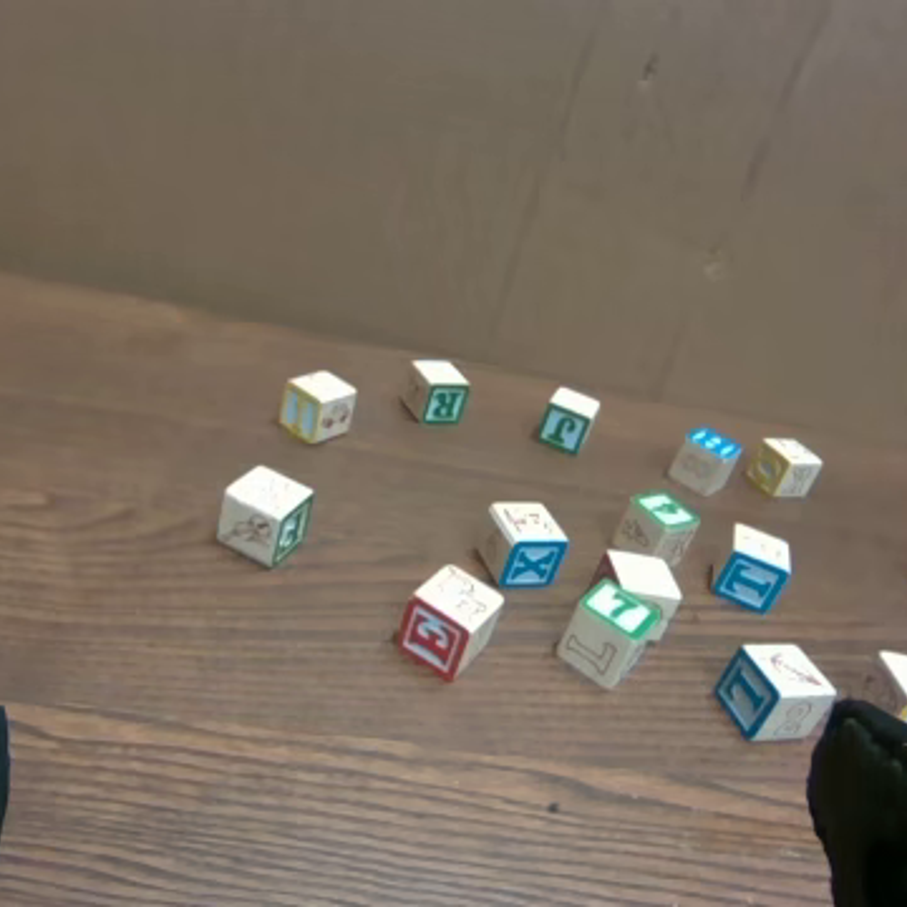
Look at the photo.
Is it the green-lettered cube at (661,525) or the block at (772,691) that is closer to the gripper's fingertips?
The block
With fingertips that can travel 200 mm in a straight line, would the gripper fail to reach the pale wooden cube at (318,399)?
Yes
